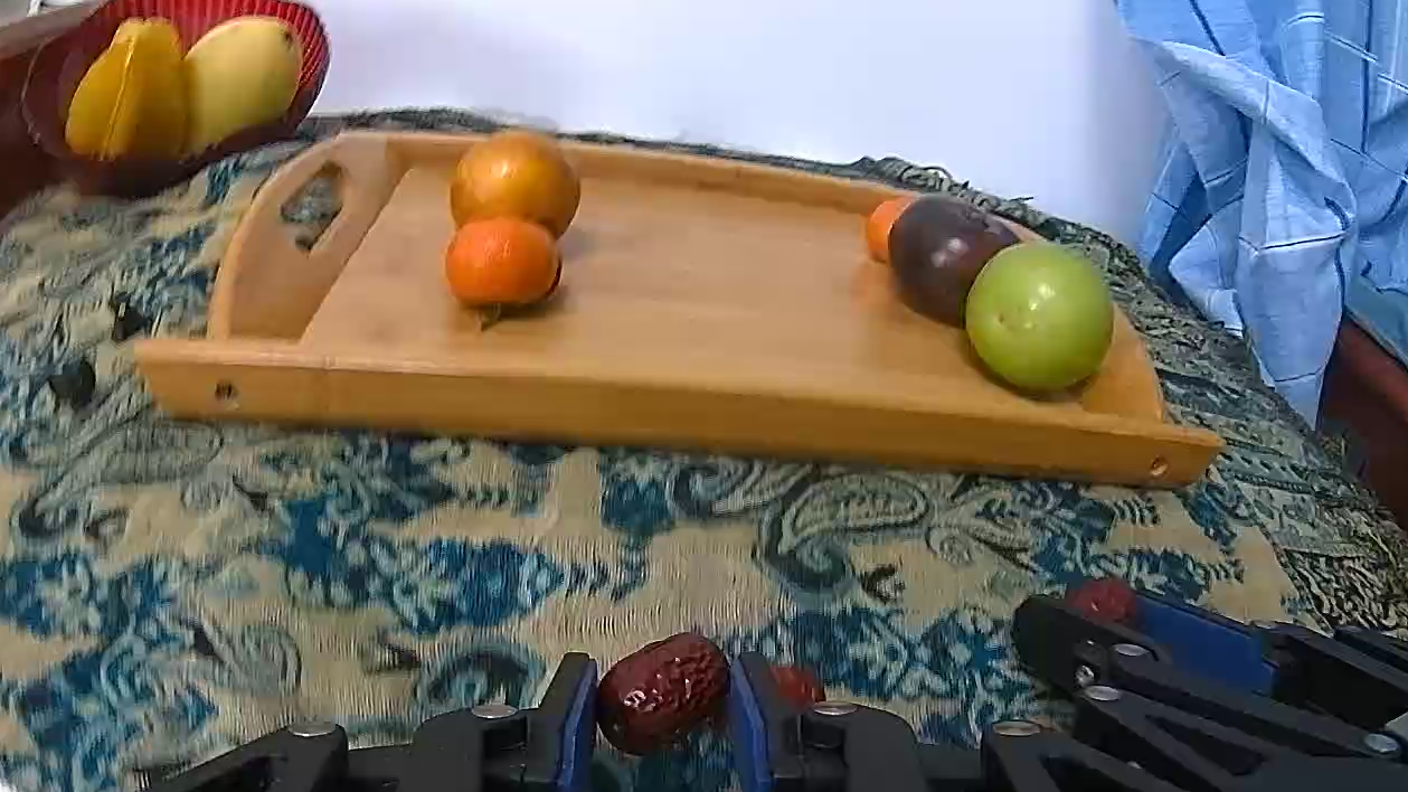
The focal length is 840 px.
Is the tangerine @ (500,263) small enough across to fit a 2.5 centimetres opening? no
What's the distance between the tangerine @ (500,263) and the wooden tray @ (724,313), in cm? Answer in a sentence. The distance from the tangerine @ (500,263) to the wooden tray @ (724,313) is 9.2 centimetres.
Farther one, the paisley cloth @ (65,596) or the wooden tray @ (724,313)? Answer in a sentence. Of the paisley cloth @ (65,596) and the wooden tray @ (724,313), the camera is farther from the wooden tray.
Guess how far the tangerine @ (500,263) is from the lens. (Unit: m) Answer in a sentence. The camera sees the tangerine @ (500,263) at a depth of 0.272 metres.
